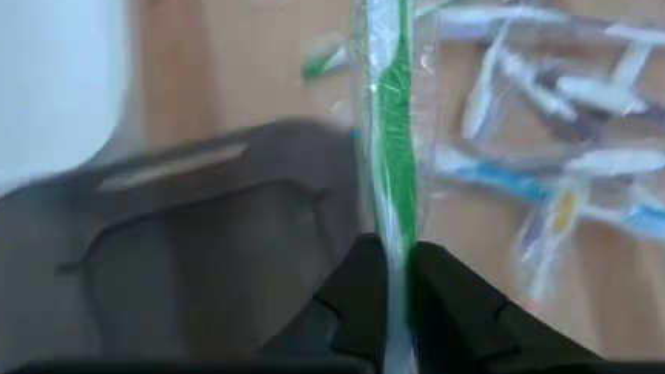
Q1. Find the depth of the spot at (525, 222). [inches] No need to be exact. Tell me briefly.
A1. The distance between the lens and the spot at (525, 222) is 11 in.

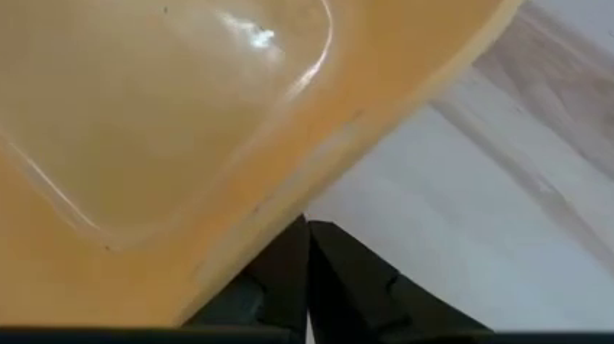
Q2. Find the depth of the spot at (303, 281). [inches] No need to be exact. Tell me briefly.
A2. The distance between the lens and the spot at (303, 281) is 3 in.

